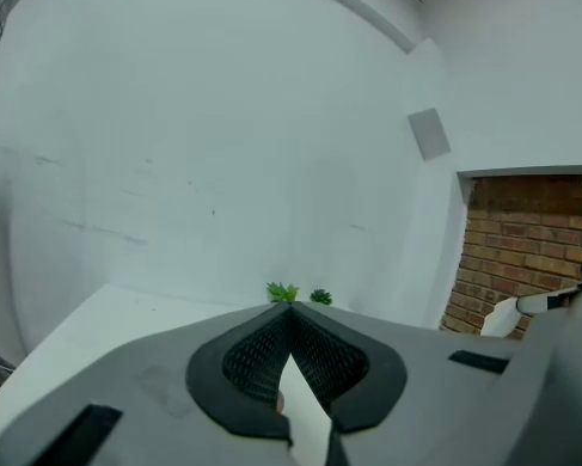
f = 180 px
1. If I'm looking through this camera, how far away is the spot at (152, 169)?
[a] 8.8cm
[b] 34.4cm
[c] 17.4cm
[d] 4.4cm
[b] 34.4cm
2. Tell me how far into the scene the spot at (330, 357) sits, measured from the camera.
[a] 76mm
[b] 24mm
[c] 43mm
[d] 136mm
[a] 76mm
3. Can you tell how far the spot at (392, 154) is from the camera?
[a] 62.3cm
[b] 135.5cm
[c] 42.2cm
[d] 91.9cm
[a] 62.3cm
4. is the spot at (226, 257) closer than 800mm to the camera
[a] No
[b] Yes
[b] Yes
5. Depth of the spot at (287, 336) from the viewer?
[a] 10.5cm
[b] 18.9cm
[a] 10.5cm
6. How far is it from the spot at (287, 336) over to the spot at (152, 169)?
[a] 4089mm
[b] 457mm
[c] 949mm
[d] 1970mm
[b] 457mm
